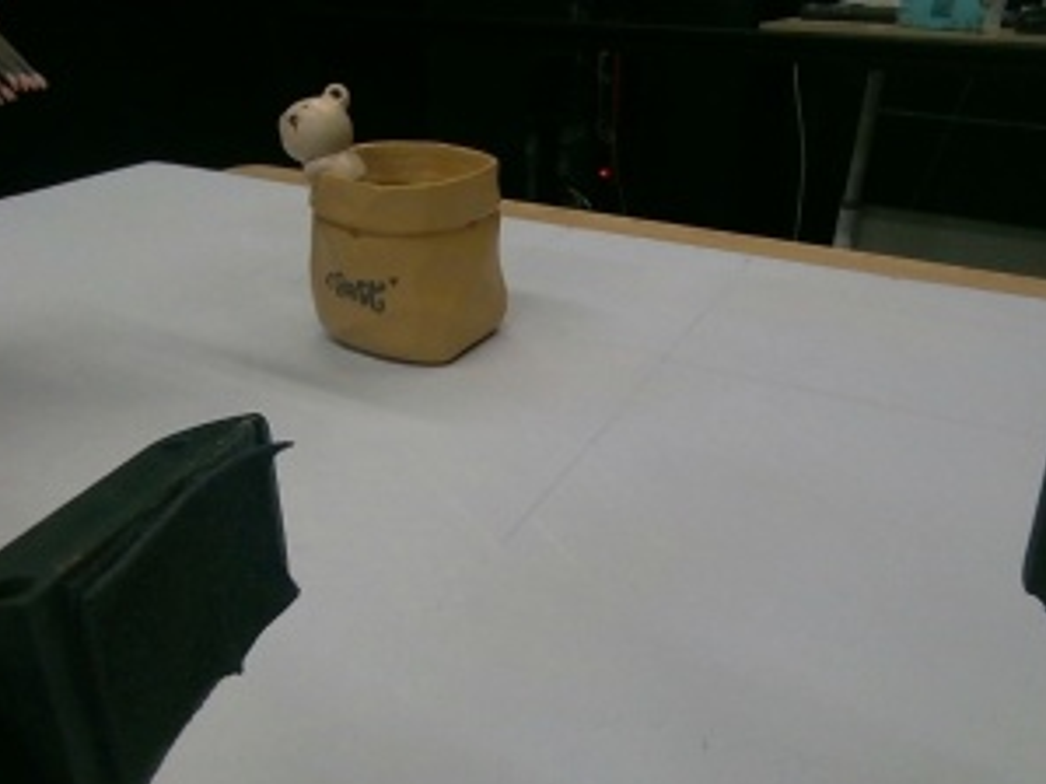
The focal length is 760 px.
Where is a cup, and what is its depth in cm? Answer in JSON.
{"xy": [404, 253], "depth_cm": 29.6}
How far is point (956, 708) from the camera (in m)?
0.176
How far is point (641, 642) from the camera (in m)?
0.194
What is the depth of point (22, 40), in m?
1.173
